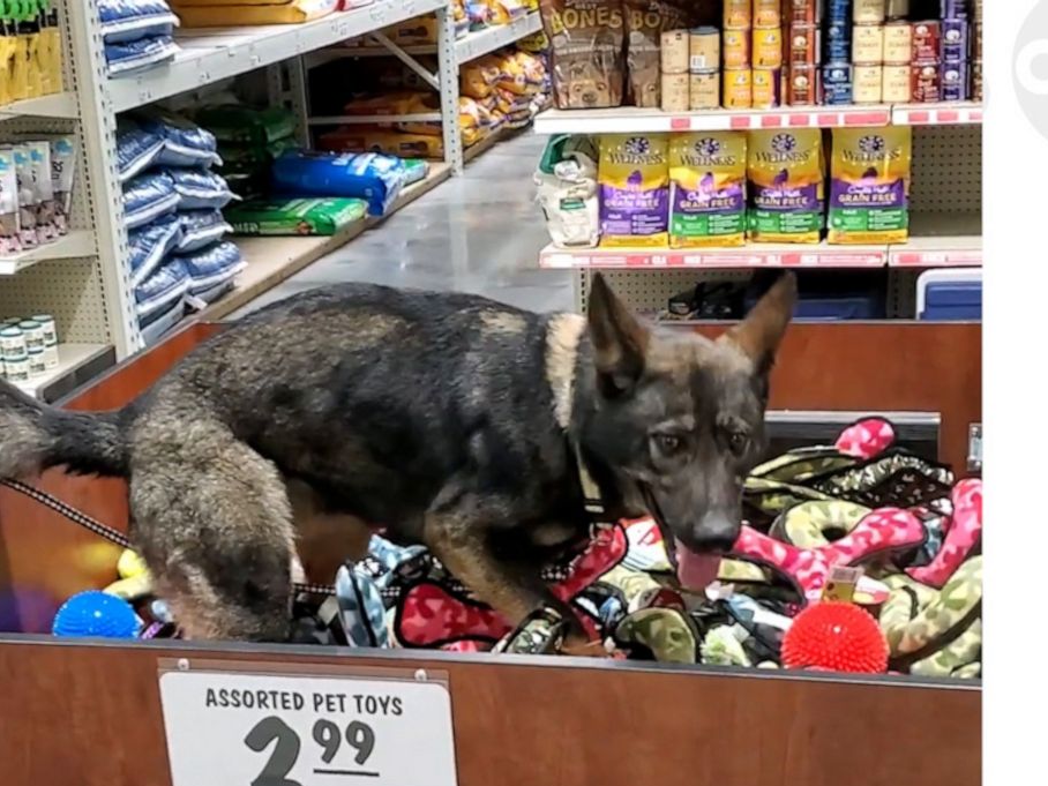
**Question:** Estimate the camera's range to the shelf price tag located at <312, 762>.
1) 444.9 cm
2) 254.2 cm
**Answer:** 2

